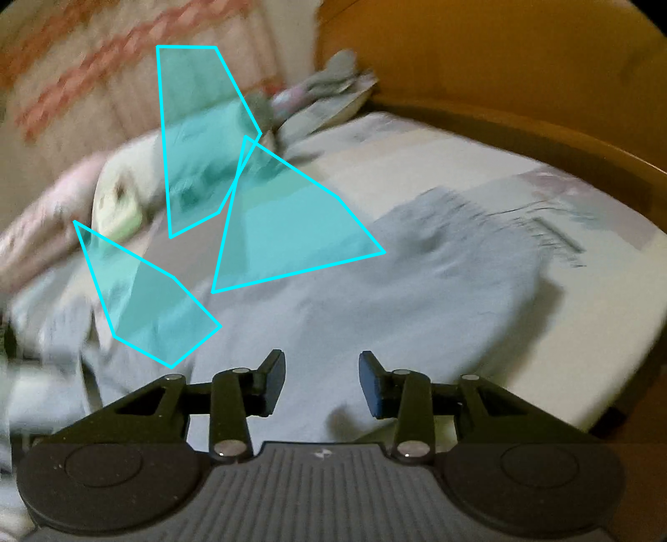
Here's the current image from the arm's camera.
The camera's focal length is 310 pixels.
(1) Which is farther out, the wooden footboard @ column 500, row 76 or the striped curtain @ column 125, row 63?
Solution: The striped curtain.
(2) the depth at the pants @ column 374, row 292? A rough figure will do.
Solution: Around 27cm.
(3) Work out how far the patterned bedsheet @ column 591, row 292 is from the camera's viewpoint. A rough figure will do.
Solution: Around 20cm.
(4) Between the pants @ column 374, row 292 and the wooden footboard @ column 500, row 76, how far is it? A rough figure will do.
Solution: Around 48cm.
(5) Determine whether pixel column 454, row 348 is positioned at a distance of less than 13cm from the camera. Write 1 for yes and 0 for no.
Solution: 0
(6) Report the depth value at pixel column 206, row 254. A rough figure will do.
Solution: Around 47cm.
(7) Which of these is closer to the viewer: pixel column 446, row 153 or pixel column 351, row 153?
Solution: Pixel column 446, row 153.
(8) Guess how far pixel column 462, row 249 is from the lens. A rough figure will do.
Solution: Around 23cm.
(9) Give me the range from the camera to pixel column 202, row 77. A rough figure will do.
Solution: Around 181cm.
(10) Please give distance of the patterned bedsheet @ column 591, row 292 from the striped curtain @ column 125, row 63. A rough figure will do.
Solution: Around 276cm.
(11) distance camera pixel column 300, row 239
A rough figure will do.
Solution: Around 41cm.
